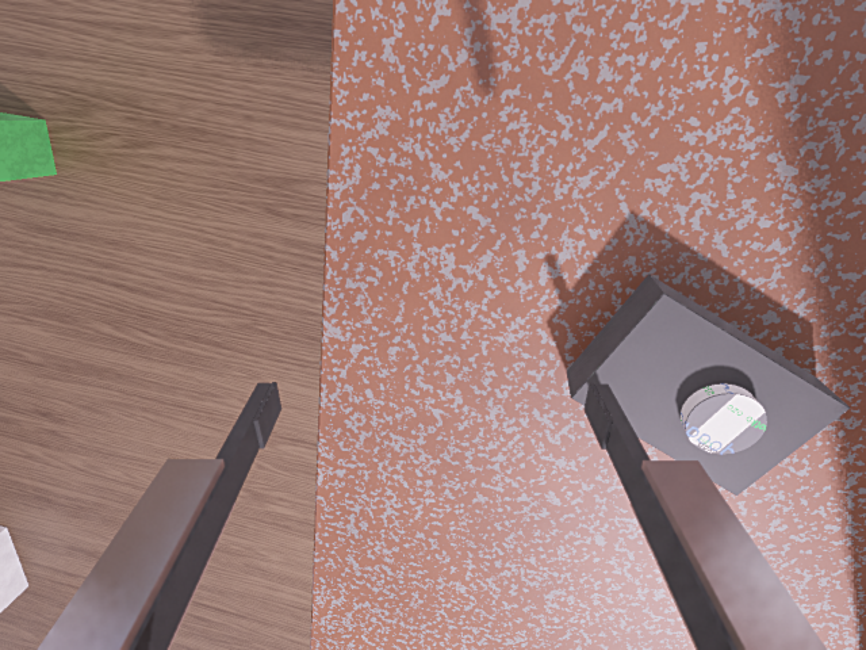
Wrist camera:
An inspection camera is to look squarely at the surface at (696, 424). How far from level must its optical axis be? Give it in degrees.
90
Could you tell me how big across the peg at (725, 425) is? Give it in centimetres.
3.4
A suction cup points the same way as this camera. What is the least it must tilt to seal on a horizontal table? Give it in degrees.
26
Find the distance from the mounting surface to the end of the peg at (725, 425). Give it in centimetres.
0.9
